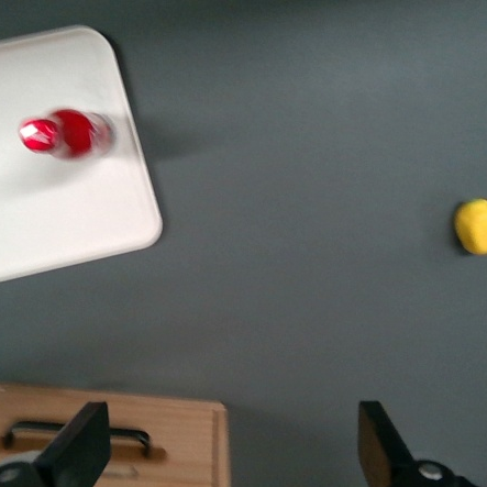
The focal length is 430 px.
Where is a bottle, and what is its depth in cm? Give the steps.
Pixel: (68, 134)
Edge pixels: (65, 109), (65, 158)
Span in the image = 158 - 109 = 49 px
Real span ≈ 4.5 cm
Depth = focal length × real span / span in the image = 430 × 4.5 / 49 = 39.5 cm
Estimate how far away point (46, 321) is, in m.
0.58
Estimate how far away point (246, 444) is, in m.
0.67
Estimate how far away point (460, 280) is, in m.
0.63
